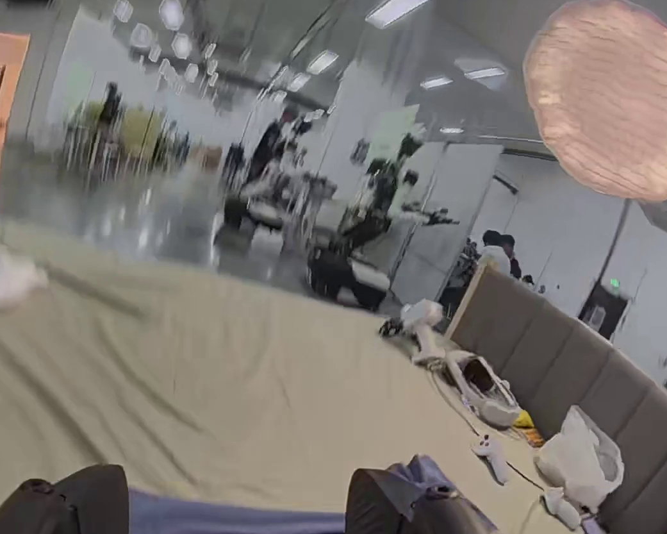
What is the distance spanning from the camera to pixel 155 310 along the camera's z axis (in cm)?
71.2

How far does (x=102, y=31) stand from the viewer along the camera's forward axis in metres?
4.962

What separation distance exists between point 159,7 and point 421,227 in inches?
251.07

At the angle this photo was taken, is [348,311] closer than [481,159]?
Yes

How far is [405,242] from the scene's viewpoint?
403.7 centimetres

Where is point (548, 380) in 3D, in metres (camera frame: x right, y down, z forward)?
(0.708, 0.323, 1.019)

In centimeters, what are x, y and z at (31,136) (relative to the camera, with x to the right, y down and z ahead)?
(-523.0, -267.8, 478.5)

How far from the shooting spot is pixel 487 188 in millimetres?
2974

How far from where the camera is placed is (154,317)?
0.680 m

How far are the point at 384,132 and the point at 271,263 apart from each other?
7.902 ft

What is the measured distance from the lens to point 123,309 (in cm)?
65.7

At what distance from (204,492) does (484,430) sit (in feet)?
2.486

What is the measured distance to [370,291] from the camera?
3.024 m

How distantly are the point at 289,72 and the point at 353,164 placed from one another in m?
2.616

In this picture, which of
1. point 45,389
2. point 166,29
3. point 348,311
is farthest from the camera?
point 166,29

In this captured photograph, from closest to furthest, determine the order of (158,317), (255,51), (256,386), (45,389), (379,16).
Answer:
(45,389)
(256,386)
(158,317)
(379,16)
(255,51)

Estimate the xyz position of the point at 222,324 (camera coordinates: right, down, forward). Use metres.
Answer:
(-0.252, 0.129, 0.790)

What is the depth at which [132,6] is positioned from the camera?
5.165 metres

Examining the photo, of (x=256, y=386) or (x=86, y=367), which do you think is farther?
(x=256, y=386)

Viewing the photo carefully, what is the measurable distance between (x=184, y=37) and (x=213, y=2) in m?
0.992

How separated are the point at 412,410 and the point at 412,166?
8.366 ft

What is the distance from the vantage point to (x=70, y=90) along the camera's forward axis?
5027 millimetres

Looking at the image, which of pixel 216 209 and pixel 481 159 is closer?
pixel 481 159
